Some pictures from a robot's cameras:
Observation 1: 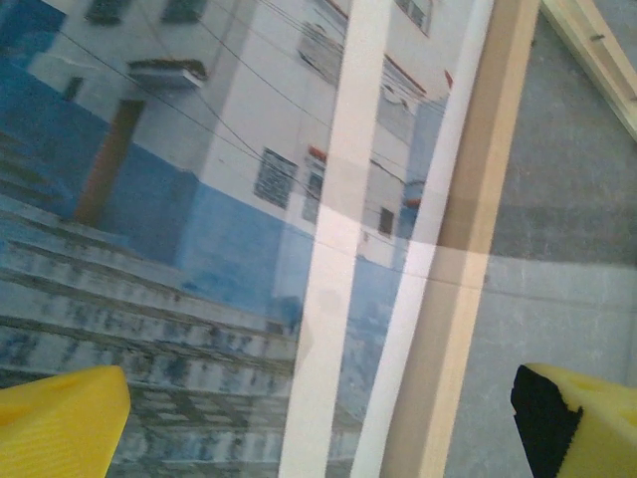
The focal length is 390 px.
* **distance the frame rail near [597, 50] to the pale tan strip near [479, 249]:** 9.1 in.
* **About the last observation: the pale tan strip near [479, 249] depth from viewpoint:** 8.0 in.
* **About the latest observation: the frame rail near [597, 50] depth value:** 12.0 in.
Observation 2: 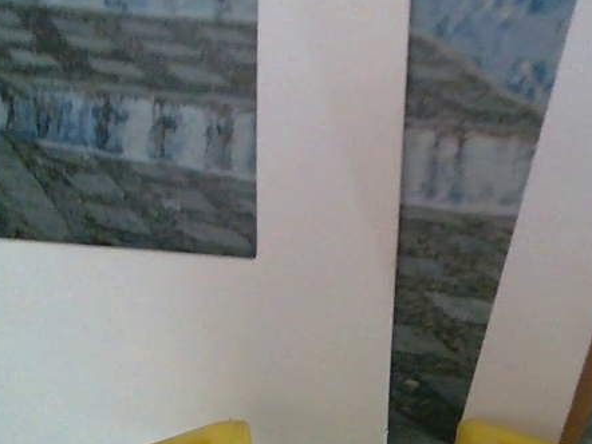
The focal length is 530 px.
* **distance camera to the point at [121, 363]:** 4.4 in.
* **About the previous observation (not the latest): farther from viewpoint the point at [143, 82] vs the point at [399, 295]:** The point at [399, 295].
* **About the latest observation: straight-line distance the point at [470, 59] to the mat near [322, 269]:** 1.7 in.
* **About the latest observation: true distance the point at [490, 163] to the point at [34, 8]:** 3.5 in.
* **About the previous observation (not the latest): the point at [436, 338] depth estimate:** 7.8 in.
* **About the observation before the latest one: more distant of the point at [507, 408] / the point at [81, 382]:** The point at [507, 408].
